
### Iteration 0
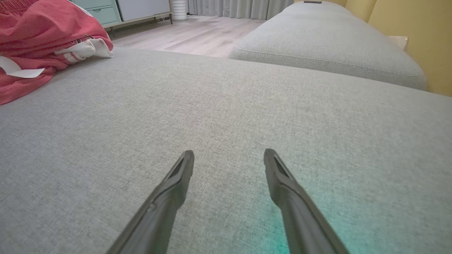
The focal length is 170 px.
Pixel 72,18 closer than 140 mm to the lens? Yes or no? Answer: No.
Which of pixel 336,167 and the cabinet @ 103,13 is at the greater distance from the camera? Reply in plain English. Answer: The cabinet @ 103,13, by depth.
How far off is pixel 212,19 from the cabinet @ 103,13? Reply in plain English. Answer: Estimated: 1908 mm.

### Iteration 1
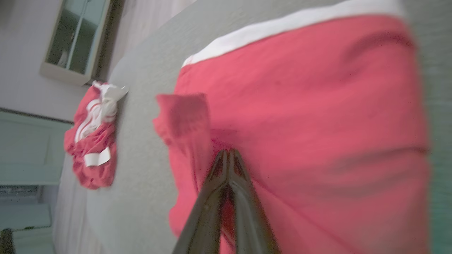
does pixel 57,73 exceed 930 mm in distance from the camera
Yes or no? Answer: Yes.
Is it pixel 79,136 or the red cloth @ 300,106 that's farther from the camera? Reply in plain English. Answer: It's pixel 79,136.
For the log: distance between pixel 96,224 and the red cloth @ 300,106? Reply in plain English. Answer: About 502 mm.

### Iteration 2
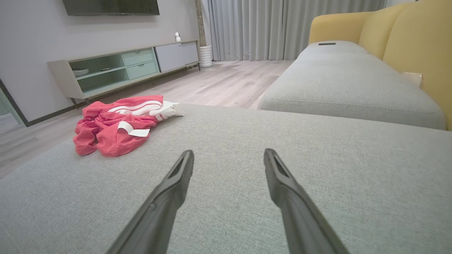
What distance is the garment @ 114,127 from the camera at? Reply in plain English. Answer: Estimated at 332 mm.
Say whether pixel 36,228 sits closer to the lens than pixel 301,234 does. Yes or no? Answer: No.
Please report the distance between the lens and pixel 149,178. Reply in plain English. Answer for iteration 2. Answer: Depth: 257 mm.
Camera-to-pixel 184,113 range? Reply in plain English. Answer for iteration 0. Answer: It's roughly 168 mm from the lens.
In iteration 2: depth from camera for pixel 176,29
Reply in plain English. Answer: Around 2976 mm.
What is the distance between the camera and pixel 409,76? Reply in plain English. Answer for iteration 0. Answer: Maybe 414 mm.
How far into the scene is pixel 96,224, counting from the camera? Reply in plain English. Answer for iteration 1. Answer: About 393 mm from the camera.
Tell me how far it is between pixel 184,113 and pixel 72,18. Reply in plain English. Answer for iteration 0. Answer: Around 275 mm, point to point.
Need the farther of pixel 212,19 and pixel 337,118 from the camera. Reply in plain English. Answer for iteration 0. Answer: The farther one is pixel 212,19.
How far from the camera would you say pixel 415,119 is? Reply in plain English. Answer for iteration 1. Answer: 61 mm from the camera.
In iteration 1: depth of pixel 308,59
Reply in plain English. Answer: Roughly 86 mm from the viewpoint.
